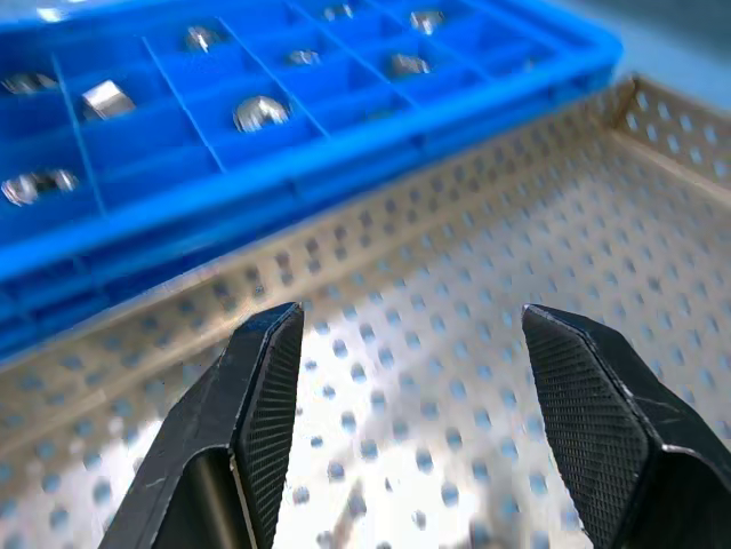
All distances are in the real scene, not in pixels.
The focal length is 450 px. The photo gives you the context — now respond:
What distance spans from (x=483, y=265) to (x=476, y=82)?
13.7 cm

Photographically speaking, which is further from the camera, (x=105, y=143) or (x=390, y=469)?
(x=105, y=143)

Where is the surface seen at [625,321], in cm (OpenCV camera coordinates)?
(13.0, 2.3, 21.9)

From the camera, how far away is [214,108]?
0.273 metres

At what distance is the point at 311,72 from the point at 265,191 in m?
0.134

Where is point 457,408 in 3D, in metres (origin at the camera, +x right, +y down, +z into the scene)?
(0.041, 0.056, 0.189)

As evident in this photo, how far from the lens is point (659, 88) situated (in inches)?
11.41

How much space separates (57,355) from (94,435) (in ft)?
0.117

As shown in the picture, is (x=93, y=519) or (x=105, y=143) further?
(x=105, y=143)

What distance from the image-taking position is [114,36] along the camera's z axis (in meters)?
0.317

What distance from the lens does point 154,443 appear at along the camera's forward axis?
0.062 meters

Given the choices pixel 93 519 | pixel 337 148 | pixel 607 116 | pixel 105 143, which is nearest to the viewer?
pixel 93 519

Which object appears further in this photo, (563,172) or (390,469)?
(563,172)

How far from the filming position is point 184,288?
0.600ft

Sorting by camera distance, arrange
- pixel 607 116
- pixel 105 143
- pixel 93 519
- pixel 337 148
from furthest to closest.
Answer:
pixel 607 116, pixel 105 143, pixel 337 148, pixel 93 519

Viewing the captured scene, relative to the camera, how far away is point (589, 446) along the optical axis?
0.074 metres

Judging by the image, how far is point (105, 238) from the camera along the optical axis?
164 millimetres

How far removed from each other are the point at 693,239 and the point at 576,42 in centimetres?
15.2

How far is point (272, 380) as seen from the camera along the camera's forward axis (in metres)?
0.075

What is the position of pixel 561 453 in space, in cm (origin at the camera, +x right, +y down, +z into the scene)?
(3.9, 3.4, 8.6)

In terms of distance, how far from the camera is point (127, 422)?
0.180m

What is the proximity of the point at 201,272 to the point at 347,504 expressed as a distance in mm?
105

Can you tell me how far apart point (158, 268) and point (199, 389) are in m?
0.133
